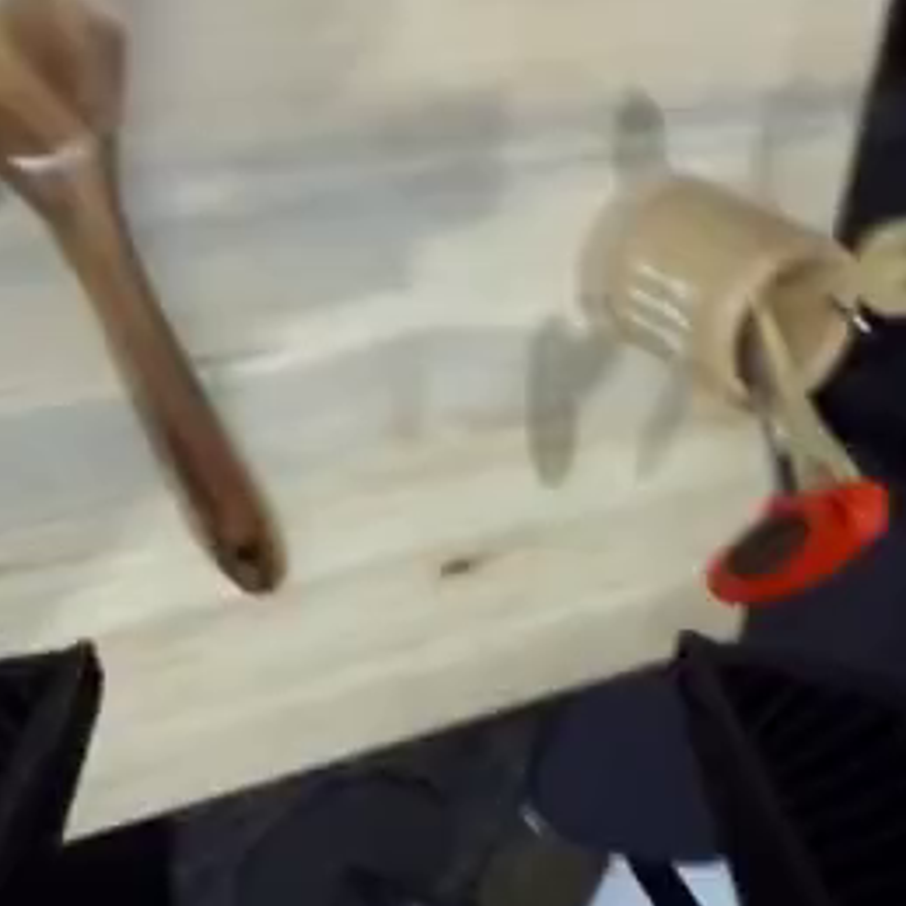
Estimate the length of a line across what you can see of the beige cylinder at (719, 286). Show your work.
Actual span ≈ 9.0 cm
Edge pixels: (596, 225), (843, 349)
Span in the image = sqrt((843 - 596)^2 + (349 - 225)^2) = 276 px
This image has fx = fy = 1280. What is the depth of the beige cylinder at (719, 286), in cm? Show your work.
Depth = focal length * actual span / span in the image = 1280 * 9.0 / 276 = 41.7 cm
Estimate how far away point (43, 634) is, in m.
0.405
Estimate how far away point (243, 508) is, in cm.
39.6
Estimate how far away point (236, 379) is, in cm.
39.0
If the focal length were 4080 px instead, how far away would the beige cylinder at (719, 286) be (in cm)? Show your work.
Depth = focal length * actual span / span in the image = 4080 * 9.0 / 276 = 133.0 cm
